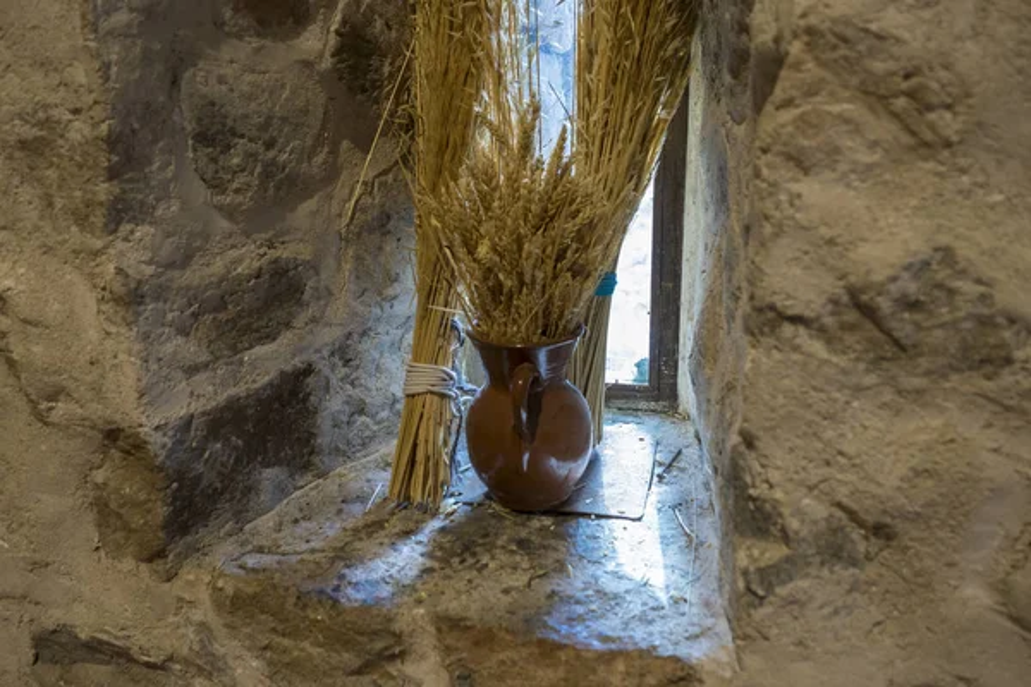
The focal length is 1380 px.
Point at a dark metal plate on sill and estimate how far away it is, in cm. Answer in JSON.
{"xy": [600, 478], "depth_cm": 192.2}
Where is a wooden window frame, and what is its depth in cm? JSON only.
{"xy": [664, 277], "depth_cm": 208.3}
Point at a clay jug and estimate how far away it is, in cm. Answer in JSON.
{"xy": [528, 425], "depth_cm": 174.6}
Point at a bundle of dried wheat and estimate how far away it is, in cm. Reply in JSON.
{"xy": [521, 234], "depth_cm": 162.9}
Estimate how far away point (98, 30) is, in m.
1.54
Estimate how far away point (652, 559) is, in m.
1.74
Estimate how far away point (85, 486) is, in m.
1.74
